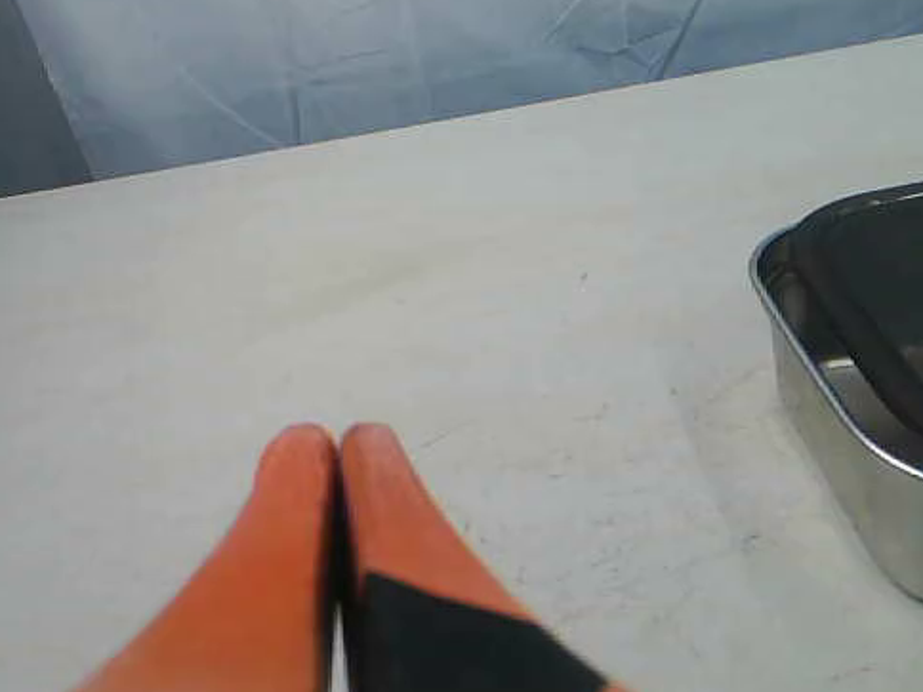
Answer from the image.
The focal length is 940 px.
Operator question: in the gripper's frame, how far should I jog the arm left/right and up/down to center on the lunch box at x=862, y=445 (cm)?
The alignment correction needed for the lunch box at x=862, y=445 in the gripper's own frame is 15.7 centimeters to the right and 8.1 centimeters down.
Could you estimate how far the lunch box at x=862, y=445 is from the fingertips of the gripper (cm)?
The gap between the jaw tips and the lunch box at x=862, y=445 is about 22.5 centimeters.
